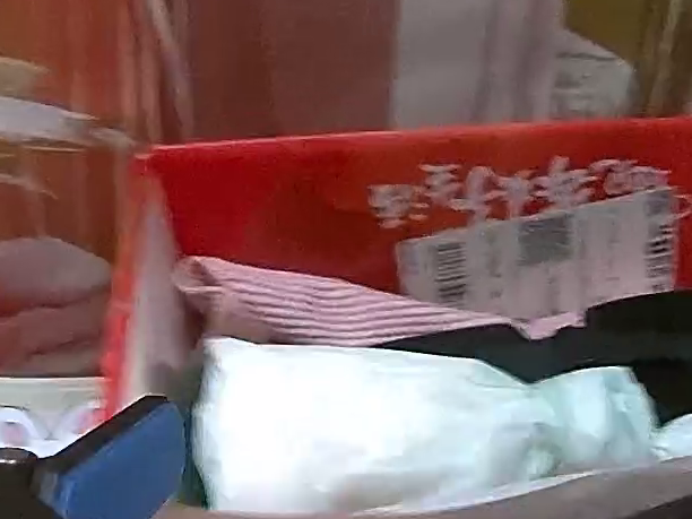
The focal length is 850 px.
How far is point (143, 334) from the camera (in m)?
0.244
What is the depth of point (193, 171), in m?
0.316
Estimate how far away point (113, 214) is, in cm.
42.2
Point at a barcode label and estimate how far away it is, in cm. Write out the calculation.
Position in the image: (579, 256)
Edge pixels: (401, 289), (677, 238)
Span in the image = √((677 − 401)² + (289 − 238)²) = 281 px
Actual span ≈ 12.9 cm
Distance = focal length × actual span ÷ span in the image = 850 × 12.9 ÷ 281 = 39.0 cm
